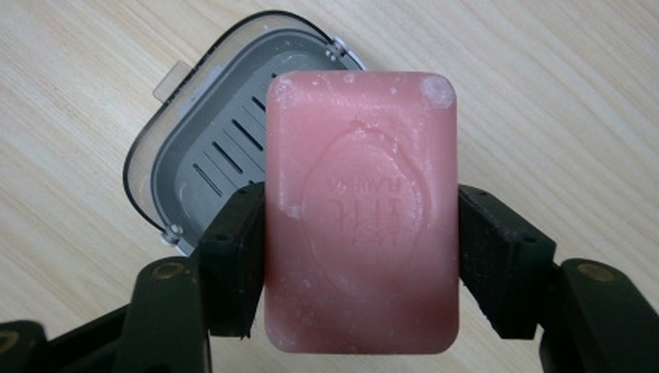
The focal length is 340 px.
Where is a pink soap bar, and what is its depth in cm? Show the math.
Location: (362, 162)
Edges: (362, 72), (362, 352)
Apparent size = 352 - 72 = 280 px
Real size ≈ 7.1 cm
Depth = focal length × real size / apparent size = 340 × 7.1 / 280 = 8.6 cm
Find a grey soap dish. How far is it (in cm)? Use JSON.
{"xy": [195, 159], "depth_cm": 18.8}
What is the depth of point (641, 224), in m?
0.212
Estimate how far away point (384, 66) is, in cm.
20.6
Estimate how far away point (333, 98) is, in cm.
8.3
